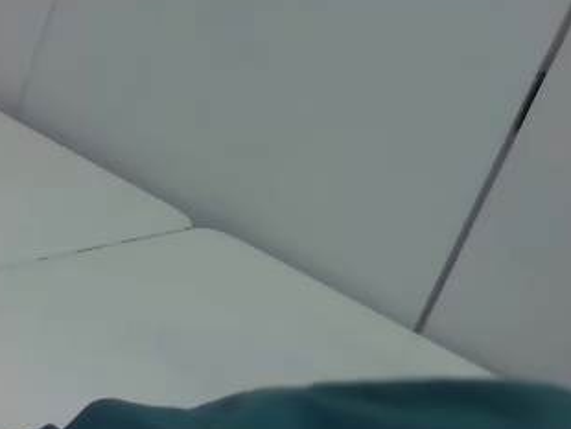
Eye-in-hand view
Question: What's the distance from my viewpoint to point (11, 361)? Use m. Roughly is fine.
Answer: roughly 0.53 m

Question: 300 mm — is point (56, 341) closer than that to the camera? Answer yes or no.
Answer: no

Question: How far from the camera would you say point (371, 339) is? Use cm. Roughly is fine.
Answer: roughly 78 cm

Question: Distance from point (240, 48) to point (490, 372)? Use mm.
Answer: roughly 307 mm

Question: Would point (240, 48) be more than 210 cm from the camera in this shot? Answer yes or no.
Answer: no

